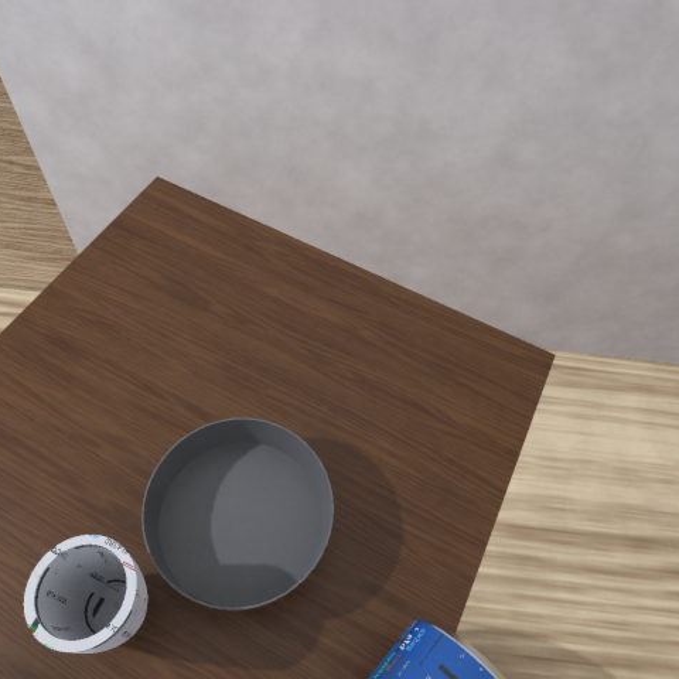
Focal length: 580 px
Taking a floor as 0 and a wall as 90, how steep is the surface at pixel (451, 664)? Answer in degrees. 21°.
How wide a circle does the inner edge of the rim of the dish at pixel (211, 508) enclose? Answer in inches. 4.6 inches.
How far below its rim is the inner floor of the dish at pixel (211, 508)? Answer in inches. 1.2 inches.
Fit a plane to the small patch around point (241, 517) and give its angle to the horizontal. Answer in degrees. 0°.
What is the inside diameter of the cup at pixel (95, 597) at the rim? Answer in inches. 1.8 inches.
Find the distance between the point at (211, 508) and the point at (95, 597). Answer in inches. 3.4 inches.
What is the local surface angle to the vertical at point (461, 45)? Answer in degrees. 0°.
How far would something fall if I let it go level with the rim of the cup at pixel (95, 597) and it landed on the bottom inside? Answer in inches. 3.0 inches.
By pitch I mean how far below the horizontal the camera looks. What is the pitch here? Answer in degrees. 58°.
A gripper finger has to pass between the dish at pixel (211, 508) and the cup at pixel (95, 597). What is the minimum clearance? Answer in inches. 0.3 inches.
